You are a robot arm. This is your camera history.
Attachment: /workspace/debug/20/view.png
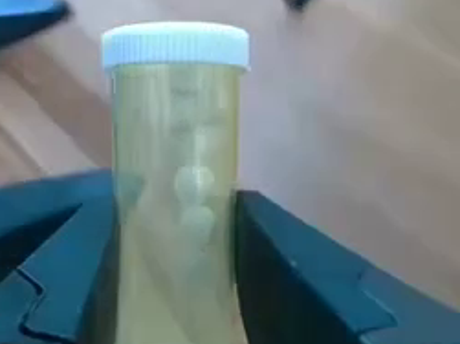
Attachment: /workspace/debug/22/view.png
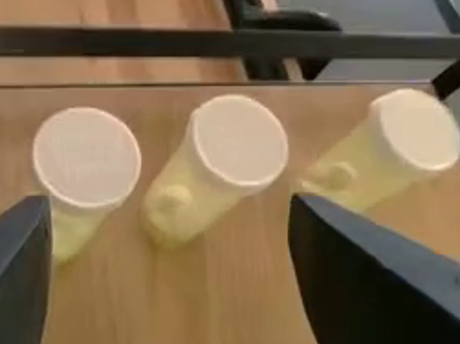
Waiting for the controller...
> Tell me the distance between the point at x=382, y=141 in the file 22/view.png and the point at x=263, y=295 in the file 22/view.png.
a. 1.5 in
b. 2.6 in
b. 2.6 in
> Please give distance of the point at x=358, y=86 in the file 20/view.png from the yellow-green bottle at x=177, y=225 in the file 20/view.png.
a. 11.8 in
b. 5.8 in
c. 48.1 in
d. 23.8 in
a. 11.8 in
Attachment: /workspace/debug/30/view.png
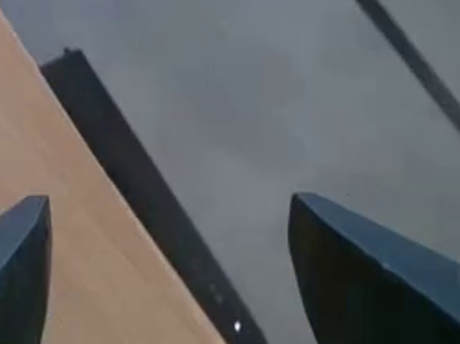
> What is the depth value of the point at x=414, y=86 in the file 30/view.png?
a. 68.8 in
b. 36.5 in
a. 68.8 in
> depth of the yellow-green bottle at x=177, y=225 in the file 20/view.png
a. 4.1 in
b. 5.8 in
a. 4.1 in
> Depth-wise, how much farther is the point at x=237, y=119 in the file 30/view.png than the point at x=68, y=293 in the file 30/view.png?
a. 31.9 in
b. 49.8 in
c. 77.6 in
b. 49.8 in
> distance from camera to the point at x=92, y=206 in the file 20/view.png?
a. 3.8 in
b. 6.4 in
a. 3.8 in
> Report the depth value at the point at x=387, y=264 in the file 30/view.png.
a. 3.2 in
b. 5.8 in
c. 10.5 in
a. 3.2 in
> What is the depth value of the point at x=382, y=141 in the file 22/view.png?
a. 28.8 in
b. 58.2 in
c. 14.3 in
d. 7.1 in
d. 7.1 in
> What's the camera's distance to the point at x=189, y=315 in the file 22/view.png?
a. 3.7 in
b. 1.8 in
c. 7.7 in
c. 7.7 in
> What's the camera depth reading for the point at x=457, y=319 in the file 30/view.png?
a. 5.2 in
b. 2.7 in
b. 2.7 in
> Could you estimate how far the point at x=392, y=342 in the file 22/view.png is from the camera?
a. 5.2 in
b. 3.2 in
b. 3.2 in
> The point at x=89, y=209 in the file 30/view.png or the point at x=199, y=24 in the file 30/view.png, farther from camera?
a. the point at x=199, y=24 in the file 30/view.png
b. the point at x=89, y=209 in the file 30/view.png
a. the point at x=199, y=24 in the file 30/view.png
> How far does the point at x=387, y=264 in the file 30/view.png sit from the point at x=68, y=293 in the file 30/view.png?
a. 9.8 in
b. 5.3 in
b. 5.3 in
